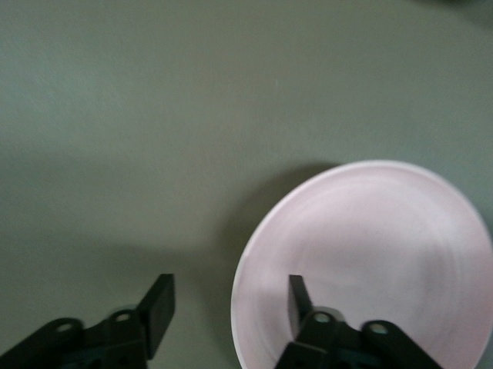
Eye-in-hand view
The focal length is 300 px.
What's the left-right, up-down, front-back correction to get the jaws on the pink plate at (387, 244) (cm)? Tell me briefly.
11.8 centimetres right, 1.3 centimetres up and 6.8 centimetres forward, gripper frame.

